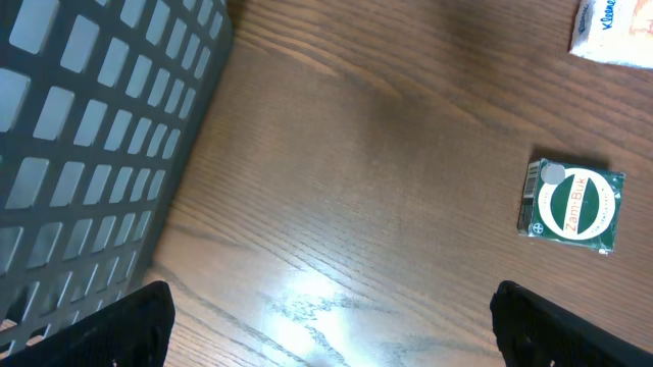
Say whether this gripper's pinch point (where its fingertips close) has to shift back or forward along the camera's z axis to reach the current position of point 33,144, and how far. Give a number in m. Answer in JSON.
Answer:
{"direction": "forward", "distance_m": 0.054}

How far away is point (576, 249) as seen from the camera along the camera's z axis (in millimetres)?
277

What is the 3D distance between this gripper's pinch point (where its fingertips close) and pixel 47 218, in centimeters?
16.6

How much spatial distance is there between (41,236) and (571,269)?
374 mm

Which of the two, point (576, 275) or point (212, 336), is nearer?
point (576, 275)

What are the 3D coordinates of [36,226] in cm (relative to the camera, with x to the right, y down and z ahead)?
(-14.8, 2.1, 16.6)

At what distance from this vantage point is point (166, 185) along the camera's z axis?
292 mm

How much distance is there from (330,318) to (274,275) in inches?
2.50

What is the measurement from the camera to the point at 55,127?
158 mm

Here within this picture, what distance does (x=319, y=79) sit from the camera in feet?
1.025

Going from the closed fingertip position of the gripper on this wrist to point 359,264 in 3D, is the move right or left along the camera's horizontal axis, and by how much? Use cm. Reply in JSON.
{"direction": "right", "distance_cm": 2.9}

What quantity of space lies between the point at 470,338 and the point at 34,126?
0.330 m

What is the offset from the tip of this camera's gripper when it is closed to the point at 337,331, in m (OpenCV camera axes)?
(0.009, 0.099, 0.203)

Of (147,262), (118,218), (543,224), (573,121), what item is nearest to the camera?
(118,218)

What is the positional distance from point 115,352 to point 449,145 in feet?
0.920

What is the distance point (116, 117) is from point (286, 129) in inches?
5.76

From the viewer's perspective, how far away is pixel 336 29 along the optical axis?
31.3cm

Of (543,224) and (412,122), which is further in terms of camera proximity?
(412,122)

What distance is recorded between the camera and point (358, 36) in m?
0.310

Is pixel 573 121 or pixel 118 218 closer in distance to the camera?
pixel 118 218

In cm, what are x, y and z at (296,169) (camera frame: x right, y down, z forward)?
(-3.0, -1.4, 31.1)

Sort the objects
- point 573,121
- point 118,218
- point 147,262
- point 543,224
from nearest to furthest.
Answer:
1. point 118,218
2. point 543,224
3. point 573,121
4. point 147,262

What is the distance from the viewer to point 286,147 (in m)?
0.313

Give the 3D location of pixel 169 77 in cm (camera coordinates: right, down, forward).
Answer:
(-11.3, -7.6, 23.4)

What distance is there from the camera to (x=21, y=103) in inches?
5.44

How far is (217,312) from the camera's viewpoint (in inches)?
12.33

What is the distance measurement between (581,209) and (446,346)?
0.157 metres
